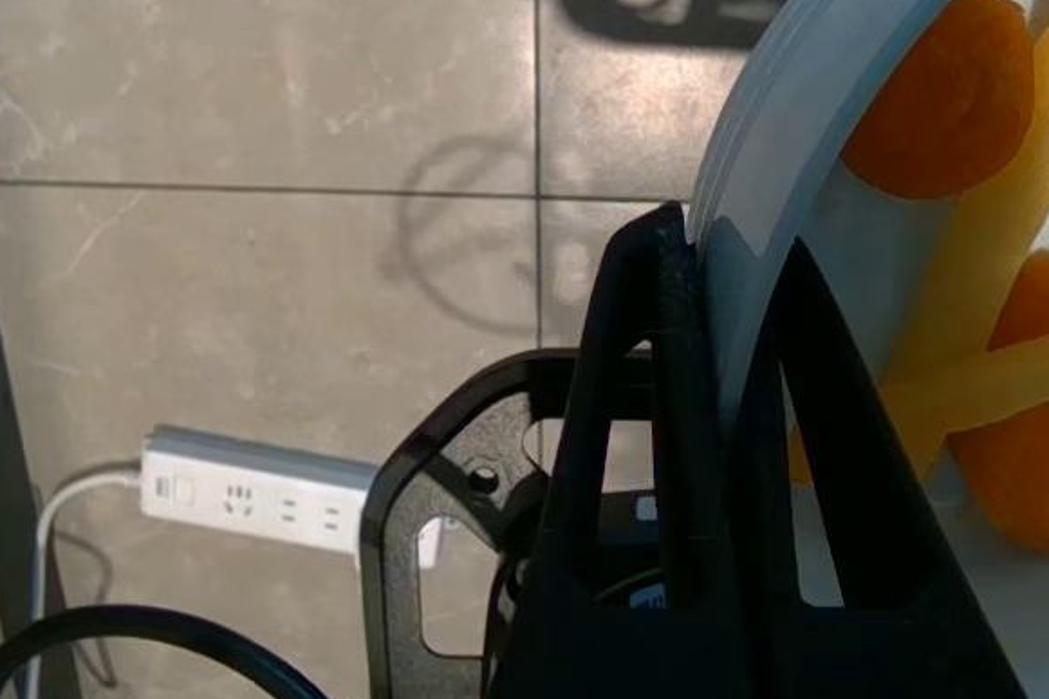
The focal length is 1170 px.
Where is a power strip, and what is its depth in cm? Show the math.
Pixel: (259, 490)
Opposite edges: (244, 533), (263, 444)
Apparent size = √((263 − 244)² + (533 − 444)²) = 91 px
True size ≈ 6.3 cm
Distance = focal length × true size / apparent size = 1170 × 6.3 / 91 = 81.0 cm
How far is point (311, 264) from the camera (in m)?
0.772
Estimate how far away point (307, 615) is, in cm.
88.8
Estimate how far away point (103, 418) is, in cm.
82.6
